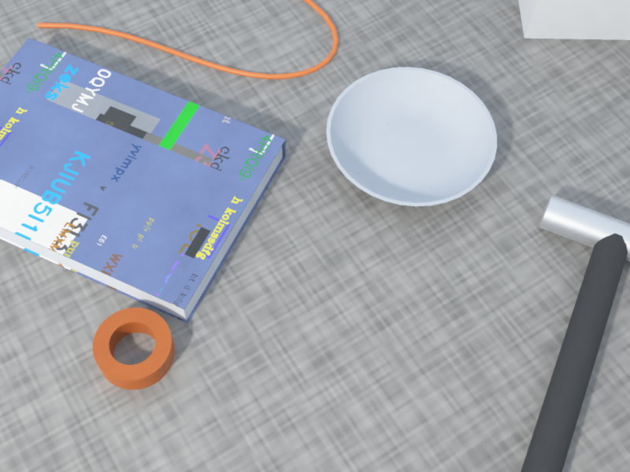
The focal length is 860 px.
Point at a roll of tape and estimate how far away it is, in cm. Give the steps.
Location: (124, 328)
Edge pixels: (115, 312), (152, 384)
Apparent size = sqrt((152 - 115)^2 + (384 - 312)^2) = 81 px
Physical size: about 5.7 cm
Distance = focal length * physical size / apparent size = 860 * 5.7 / 81 = 60.5 cm
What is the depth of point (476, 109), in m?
0.702
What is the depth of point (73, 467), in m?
0.573
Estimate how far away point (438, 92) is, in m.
0.717
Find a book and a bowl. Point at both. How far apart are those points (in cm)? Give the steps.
Book: at (124, 178), depth: about 65.6 cm
Bowl: at (411, 136), depth: about 70.8 cm
Gap across the image: about 22.7 cm
Depth gap = 70.8 - 65.6 = 5.2 cm
Straight-line distance = sqrt(gap across the image^2 + depth gap^2) = sqrt(22.7^2 + 5.2^2) = 23.3 cm
